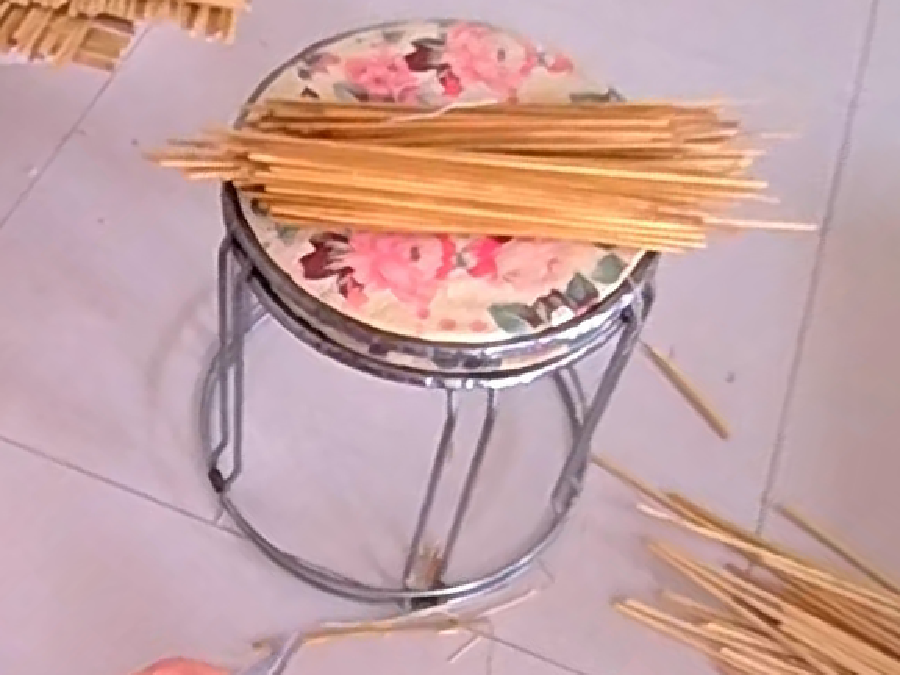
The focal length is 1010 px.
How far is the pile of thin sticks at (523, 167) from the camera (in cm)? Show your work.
Opposite edges: (153, 150), (767, 188)
True span: about 38.5 cm
Span in the image = sqrt((767 - 153)^2 + (188 - 150)^2) = 615 px
Distance = focal length * true span / span in the image = 1010 * 38.5 / 615 = 63.2 cm
